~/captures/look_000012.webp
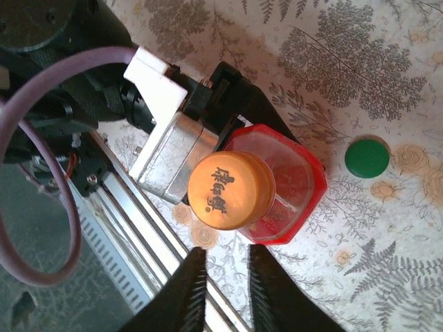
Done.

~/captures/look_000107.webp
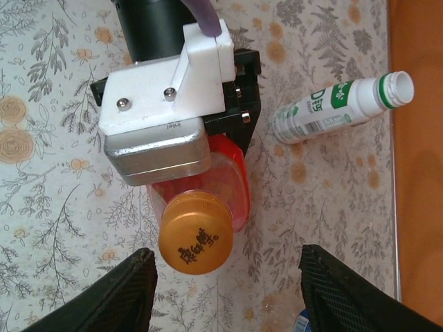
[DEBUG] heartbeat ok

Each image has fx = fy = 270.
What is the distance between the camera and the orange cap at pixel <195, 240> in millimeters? 104
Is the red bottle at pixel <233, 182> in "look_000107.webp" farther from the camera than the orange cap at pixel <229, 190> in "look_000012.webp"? yes
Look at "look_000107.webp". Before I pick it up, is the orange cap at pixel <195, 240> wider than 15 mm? yes
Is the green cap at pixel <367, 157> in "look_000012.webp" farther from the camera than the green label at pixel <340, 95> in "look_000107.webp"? no
